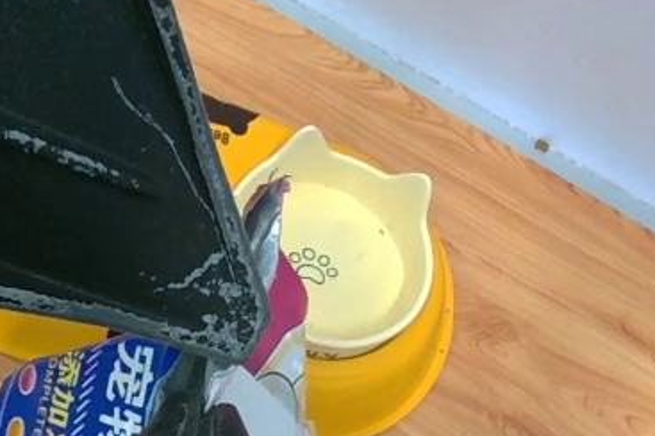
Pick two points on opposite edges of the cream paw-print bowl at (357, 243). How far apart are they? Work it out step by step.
Physical size ≈ 13.1 cm
Edge pixels: (304, 127), (400, 331)
Apparent size = √((400 − 304)² + (331 − 127)²) = 225 px
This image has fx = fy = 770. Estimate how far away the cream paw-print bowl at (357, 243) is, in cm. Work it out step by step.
Depth = focal length × physical size ÷ apparent size = 770 × 13.1 ÷ 225 = 44.8 cm
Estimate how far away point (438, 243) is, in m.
0.511
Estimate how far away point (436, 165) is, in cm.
54.9
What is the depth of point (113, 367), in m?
0.245
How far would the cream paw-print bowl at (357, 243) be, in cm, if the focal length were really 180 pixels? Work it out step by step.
Depth = focal length × physical size ÷ apparent size = 180 × 13.1 ÷ 225 = 10.5 cm
